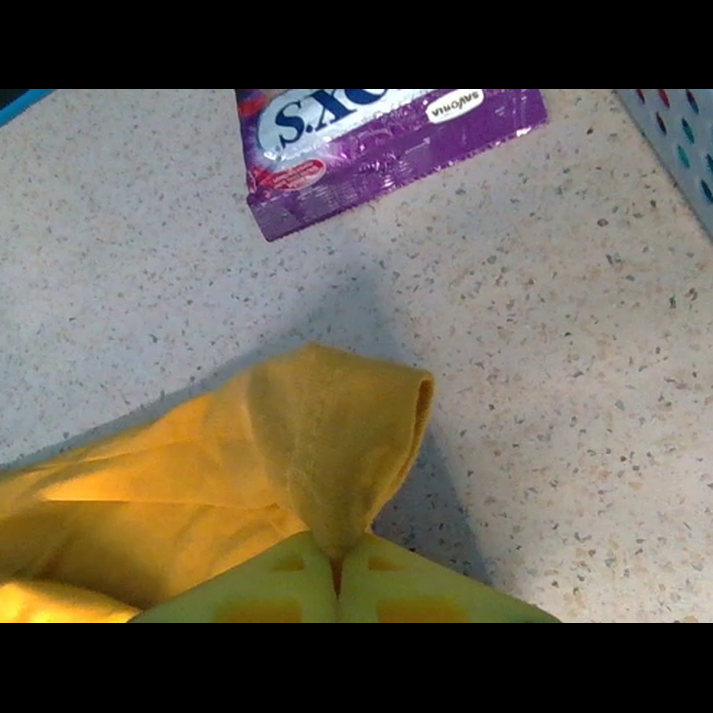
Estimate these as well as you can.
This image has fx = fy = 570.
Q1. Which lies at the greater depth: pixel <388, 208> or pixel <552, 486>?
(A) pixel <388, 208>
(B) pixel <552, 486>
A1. (A)

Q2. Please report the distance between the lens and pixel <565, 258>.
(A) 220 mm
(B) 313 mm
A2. (A)

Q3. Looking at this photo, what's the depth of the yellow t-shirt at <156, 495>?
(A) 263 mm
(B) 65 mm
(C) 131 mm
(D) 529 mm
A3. (A)

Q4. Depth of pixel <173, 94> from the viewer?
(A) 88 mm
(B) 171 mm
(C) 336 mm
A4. (C)

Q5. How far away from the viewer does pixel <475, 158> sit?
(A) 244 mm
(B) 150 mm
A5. (A)

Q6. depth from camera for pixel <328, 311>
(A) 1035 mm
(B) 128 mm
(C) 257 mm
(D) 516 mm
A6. (C)

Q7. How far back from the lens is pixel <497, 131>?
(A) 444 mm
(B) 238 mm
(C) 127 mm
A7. (B)

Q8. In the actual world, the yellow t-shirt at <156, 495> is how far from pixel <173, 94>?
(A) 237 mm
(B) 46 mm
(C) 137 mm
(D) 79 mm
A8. (A)

